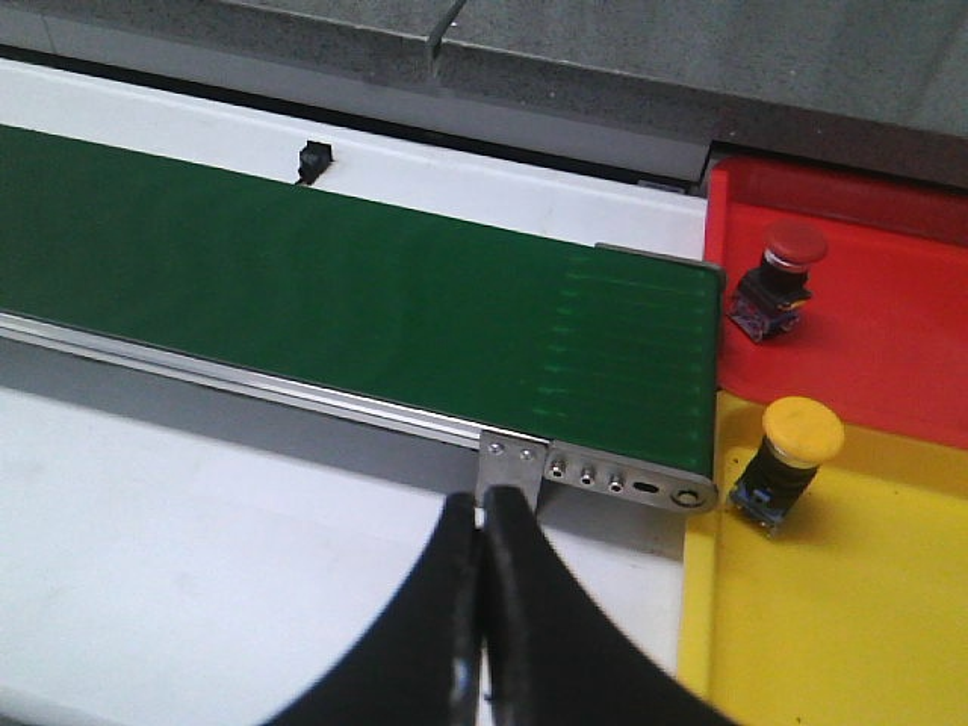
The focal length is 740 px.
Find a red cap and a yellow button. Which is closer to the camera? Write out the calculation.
Red cap: at (794, 242), depth ≈ 44.9 cm
Yellow button: at (805, 431), depth ≈ 35.5 cm
Compare the depths: 35.5 < 44.9
Answer: yellow button
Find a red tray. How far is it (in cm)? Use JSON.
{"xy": [874, 348], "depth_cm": 49.8}
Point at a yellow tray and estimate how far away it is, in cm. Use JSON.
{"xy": [832, 620], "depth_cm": 37.0}
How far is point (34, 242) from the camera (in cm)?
42.9
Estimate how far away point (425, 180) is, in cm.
60.3
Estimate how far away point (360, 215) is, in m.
0.458
